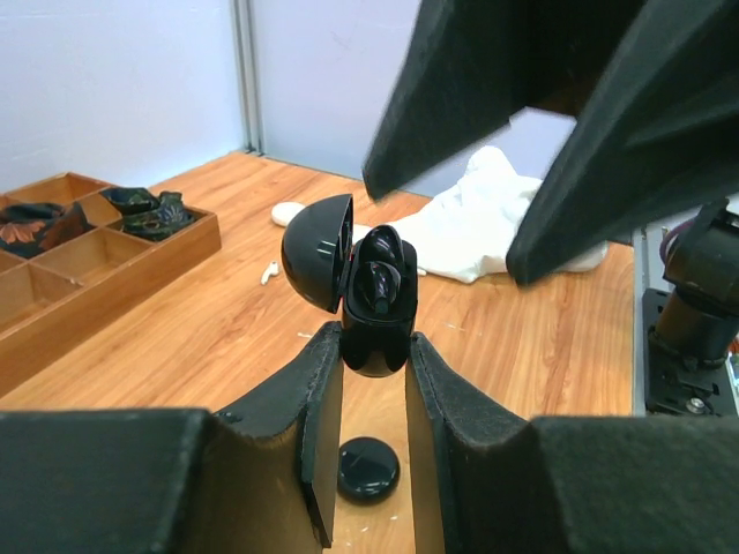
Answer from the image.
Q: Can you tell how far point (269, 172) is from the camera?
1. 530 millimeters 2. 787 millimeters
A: 2
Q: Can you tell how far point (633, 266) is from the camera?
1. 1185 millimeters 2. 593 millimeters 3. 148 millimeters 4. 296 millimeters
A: 2
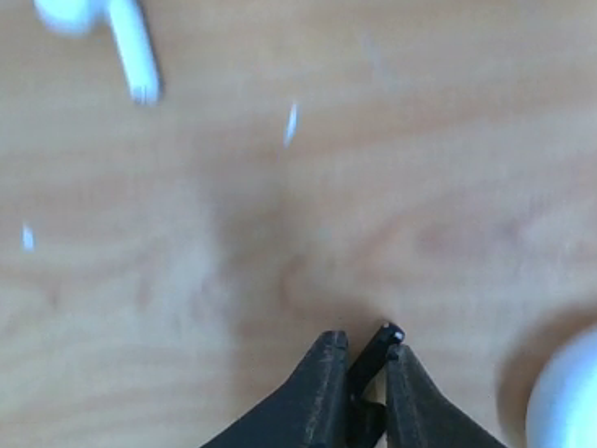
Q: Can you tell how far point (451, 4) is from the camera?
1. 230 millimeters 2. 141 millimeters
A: 2
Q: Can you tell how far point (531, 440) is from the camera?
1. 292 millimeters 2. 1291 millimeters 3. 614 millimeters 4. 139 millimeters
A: 4
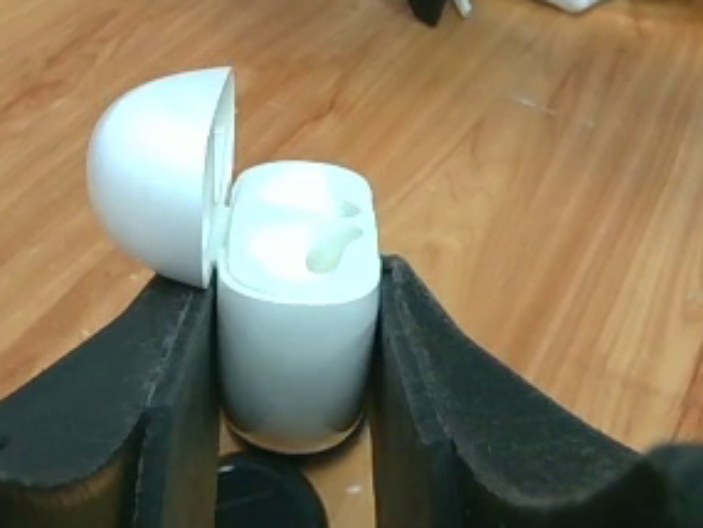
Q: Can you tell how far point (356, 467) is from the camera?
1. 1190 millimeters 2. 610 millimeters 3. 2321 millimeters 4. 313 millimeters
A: 4
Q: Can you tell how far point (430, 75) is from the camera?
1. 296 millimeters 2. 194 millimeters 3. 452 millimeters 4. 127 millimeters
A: 3
